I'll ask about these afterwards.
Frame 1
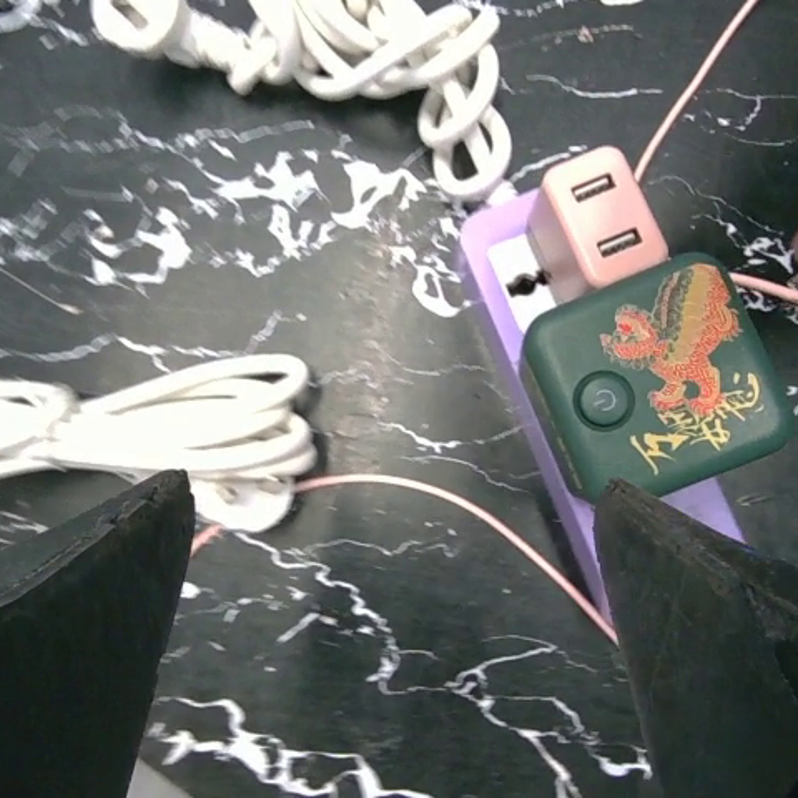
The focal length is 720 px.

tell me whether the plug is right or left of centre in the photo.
Right.
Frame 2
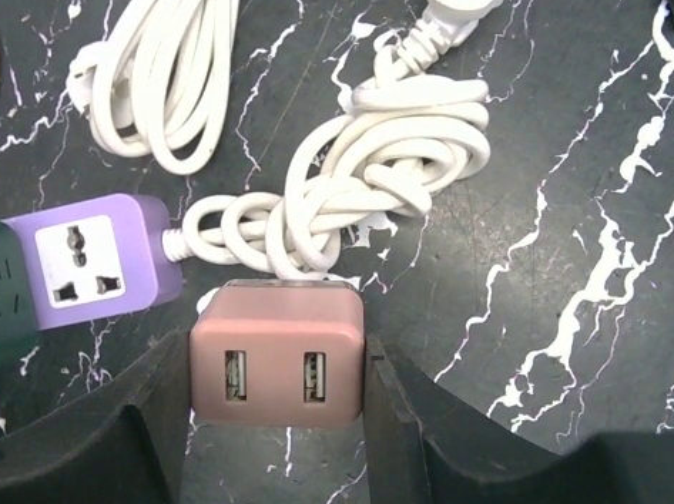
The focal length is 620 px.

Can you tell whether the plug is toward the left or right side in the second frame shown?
Left.
